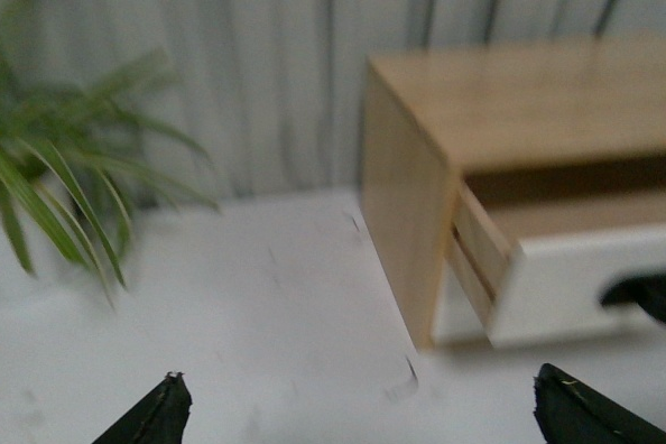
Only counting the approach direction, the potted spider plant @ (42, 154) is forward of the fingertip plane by 13.2 in.
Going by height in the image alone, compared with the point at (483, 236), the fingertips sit lower.
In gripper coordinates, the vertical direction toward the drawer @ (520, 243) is down.
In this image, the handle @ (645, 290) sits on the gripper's right.
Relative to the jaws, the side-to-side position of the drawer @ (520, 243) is 4.4 in right.
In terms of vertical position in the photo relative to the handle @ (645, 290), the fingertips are further down.
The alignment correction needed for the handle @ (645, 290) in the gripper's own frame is 7.6 in right and 2.8 in down.
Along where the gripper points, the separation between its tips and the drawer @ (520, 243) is 5.8 in.
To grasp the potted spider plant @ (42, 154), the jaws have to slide left.
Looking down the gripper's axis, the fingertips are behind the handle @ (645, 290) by 5.7 in.
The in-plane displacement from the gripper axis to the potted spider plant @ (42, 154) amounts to 10.0 in left and 1.5 in down.
